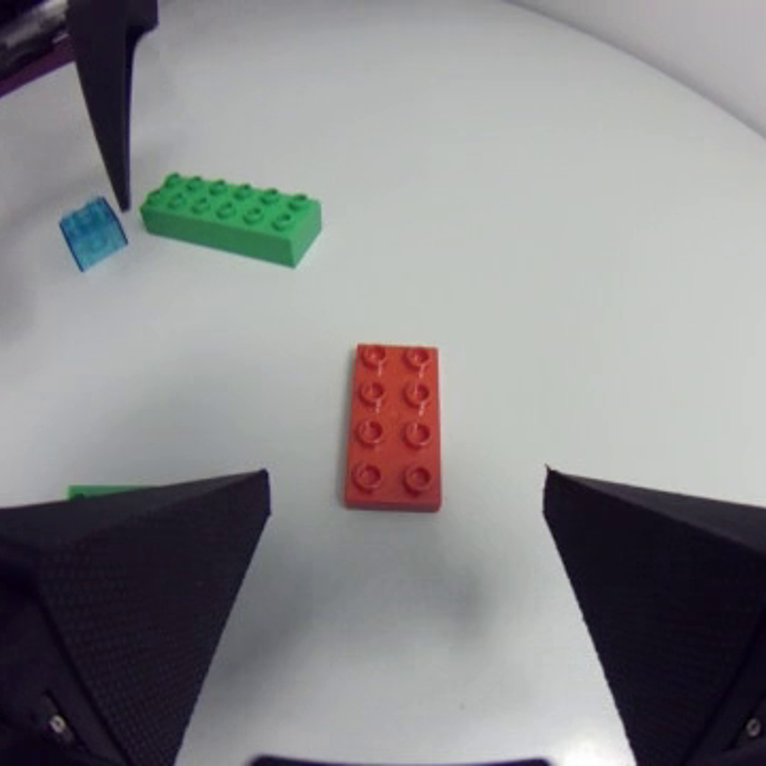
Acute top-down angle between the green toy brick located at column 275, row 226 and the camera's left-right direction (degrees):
20 degrees
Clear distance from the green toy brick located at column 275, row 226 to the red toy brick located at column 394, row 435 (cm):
6.1 cm
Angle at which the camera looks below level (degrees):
57 degrees
